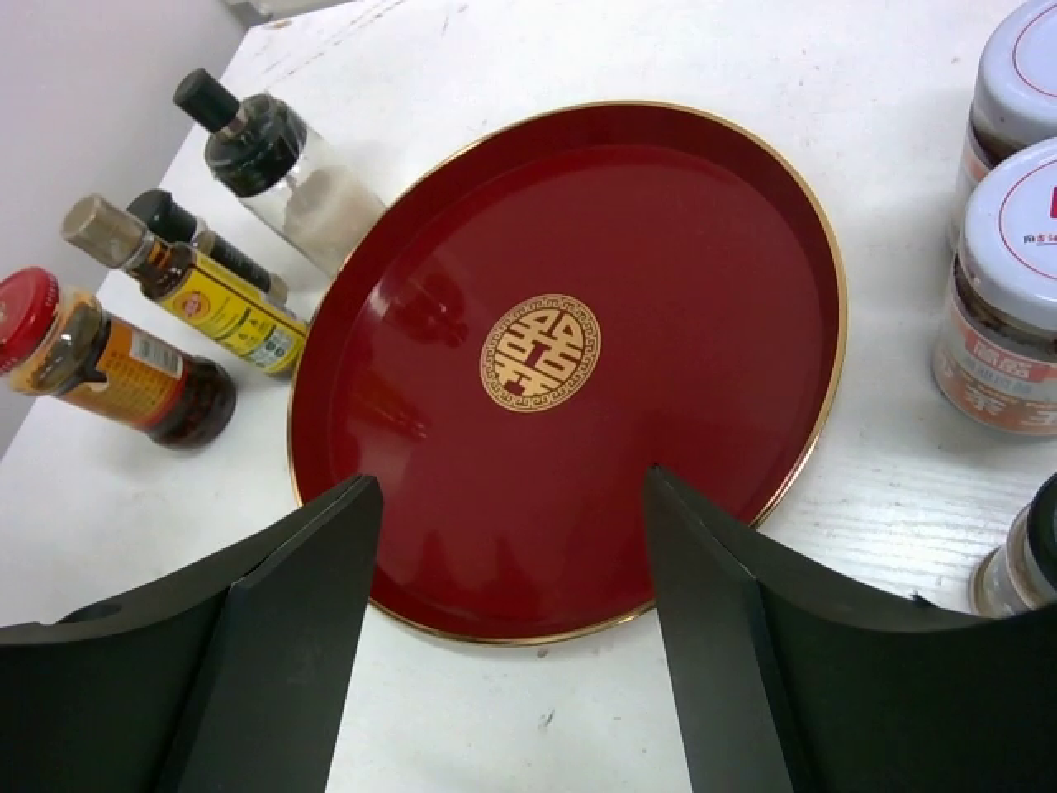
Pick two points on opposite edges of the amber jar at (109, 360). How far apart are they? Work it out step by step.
Real size ≈ 5.6 cm
Opposite edges: (85, 409), (128, 323)
Apparent size = √((128 − 85)² + (409 − 323)²) = 96 px
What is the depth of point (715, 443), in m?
0.286
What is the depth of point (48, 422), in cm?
54.2
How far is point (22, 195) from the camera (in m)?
0.586
